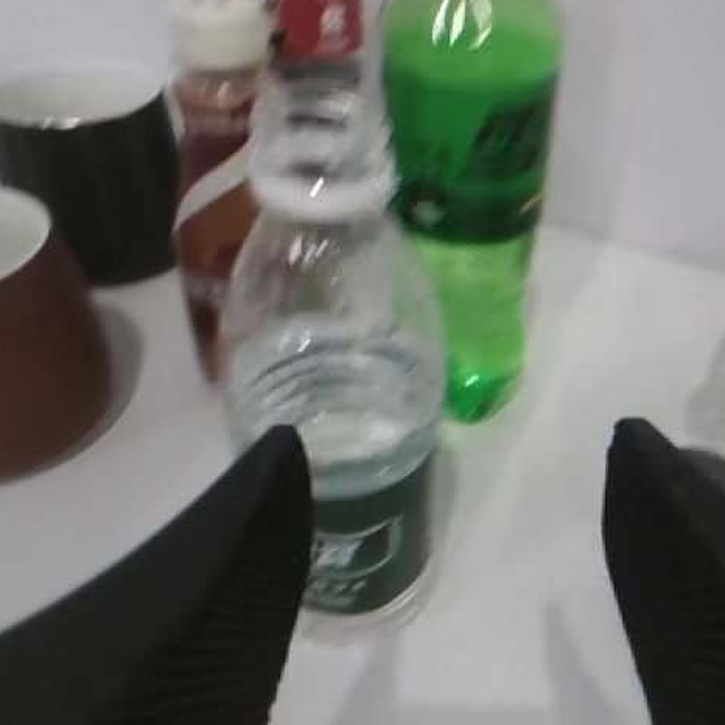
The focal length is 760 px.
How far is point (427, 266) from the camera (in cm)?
27.3
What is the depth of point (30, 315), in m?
0.261
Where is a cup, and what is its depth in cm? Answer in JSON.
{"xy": [39, 366], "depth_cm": 26.9}
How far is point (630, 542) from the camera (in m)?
0.108
